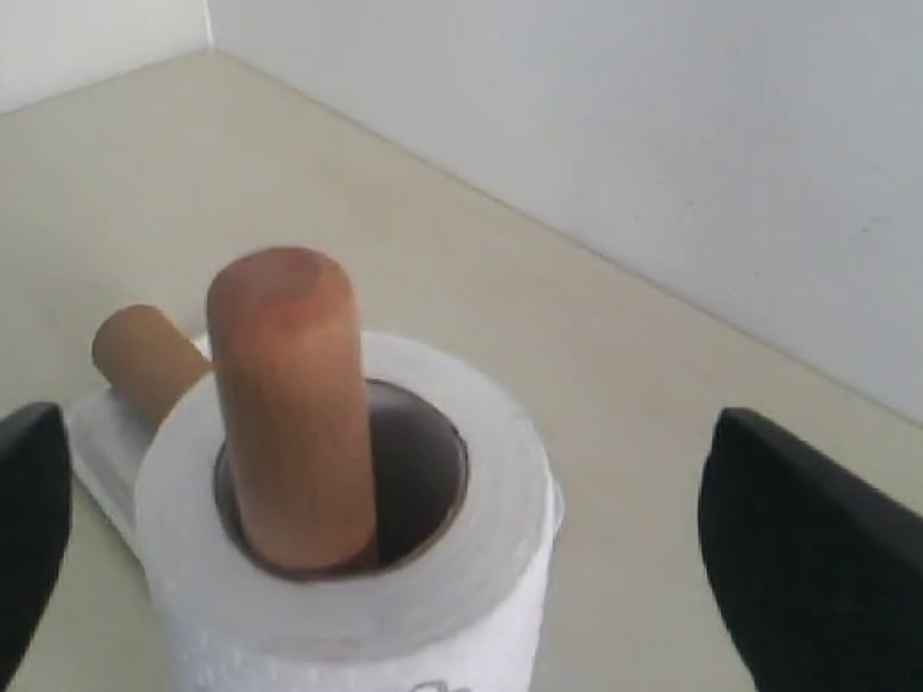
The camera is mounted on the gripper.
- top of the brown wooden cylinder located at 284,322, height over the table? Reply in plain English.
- It reaches 32.3 cm.
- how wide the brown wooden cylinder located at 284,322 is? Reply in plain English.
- Close to 2.4 cm.
